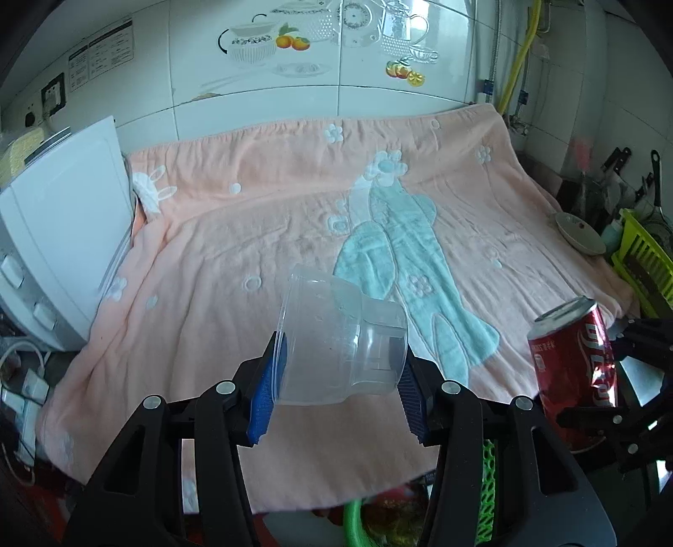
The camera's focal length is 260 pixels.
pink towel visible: Yes.
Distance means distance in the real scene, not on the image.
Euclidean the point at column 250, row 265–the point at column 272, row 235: 7 cm.
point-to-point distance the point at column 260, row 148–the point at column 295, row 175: 9 cm.
